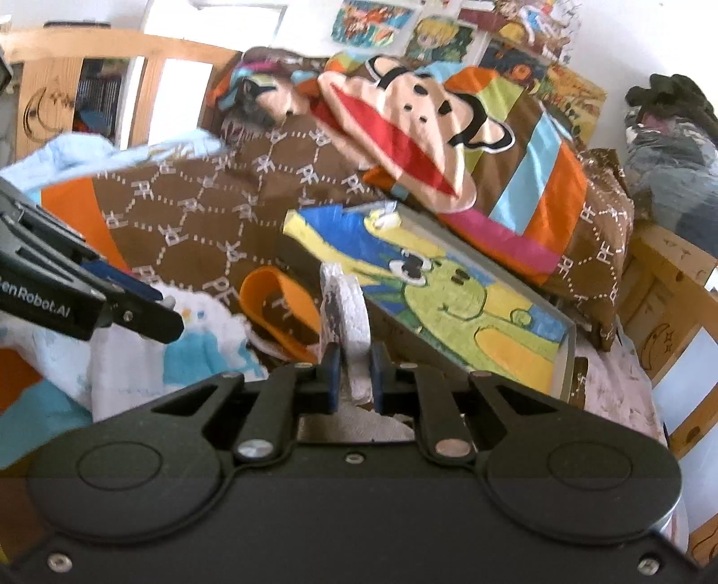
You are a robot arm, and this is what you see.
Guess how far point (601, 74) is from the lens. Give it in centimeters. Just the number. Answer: 91.3
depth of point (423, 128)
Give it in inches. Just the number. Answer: 20.0
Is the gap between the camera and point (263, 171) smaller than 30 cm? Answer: no
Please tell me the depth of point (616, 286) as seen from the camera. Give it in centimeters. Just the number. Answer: 42.0
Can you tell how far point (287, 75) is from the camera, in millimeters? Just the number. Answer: 543
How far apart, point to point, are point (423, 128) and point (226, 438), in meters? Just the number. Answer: 0.537
